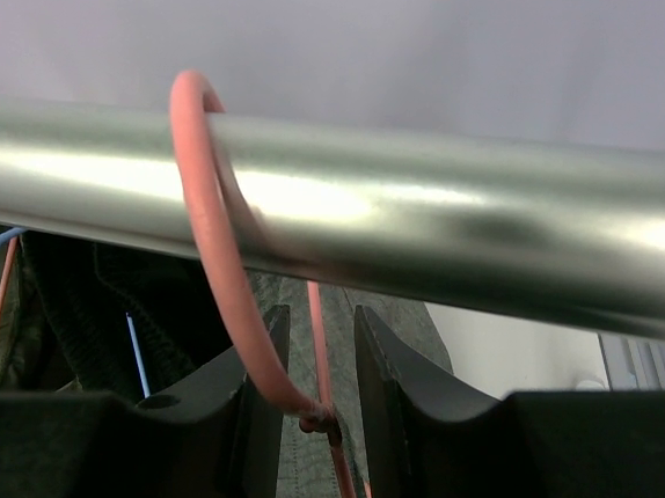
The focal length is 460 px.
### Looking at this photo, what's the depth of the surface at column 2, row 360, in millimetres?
About 292mm from the camera.

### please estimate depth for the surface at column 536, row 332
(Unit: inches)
Maybe 22.3in.

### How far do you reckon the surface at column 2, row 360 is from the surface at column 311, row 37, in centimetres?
The distance is about 36.7cm.

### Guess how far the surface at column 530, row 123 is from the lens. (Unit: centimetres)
Somewhere near 49.1cm.

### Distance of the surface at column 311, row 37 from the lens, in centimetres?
It's about 43.3cm away.

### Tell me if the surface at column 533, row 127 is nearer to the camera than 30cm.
Nope

